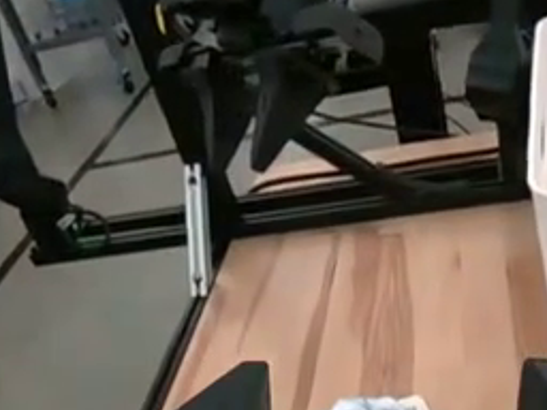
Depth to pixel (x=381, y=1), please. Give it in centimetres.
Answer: ~105.6 centimetres
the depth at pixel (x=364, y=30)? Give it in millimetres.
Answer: ~441 millimetres
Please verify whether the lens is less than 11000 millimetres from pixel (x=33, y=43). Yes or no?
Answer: yes
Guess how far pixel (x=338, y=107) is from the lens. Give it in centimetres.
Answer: ~118.4 centimetres
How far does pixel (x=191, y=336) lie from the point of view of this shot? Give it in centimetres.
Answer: ~72.4 centimetres
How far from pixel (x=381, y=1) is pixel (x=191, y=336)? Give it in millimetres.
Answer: ~604 millimetres
